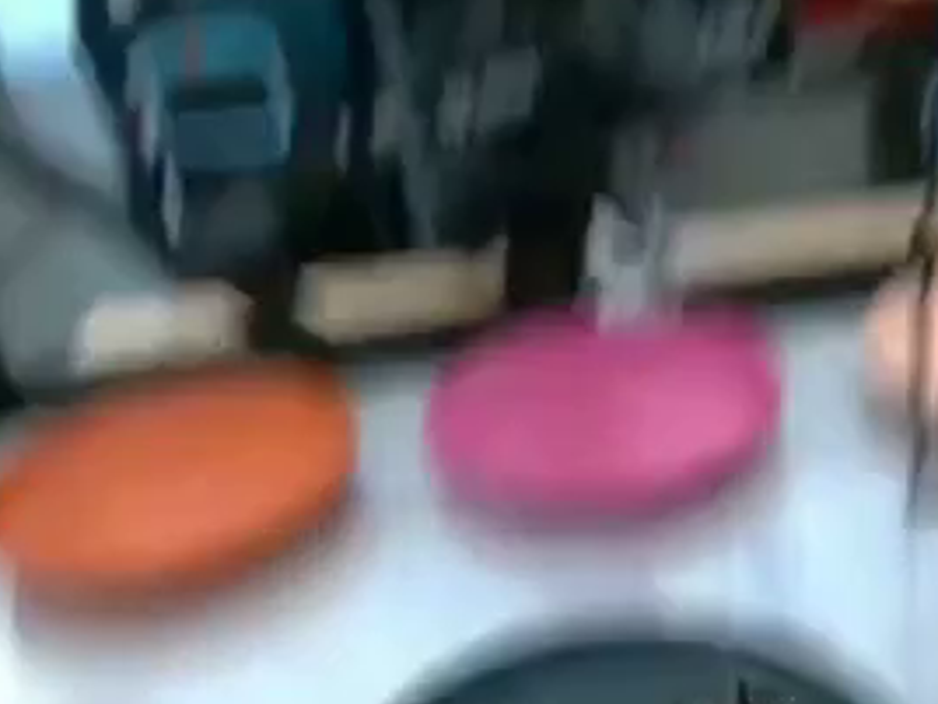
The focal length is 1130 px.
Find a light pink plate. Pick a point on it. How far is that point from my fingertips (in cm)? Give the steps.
Where the fingertips would meet: at (712, 684), depth ≈ 10.9 cm
Light pink plate: at (593, 418), depth ≈ 59.9 cm
Ahead = object depth - fingertip depth = 59.9 - 10.9 = 49.0 cm
Right of the fingertips ≈ -1.5 cm
Down from the fingertips ≈ -5.7 cm
Total distance = √(ahead² + right² + down²) = √(49.0² + (-1.5)² + (-5.7)²) = 49.4 cm
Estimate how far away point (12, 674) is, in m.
0.492
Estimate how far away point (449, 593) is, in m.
0.498
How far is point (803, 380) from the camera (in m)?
0.614
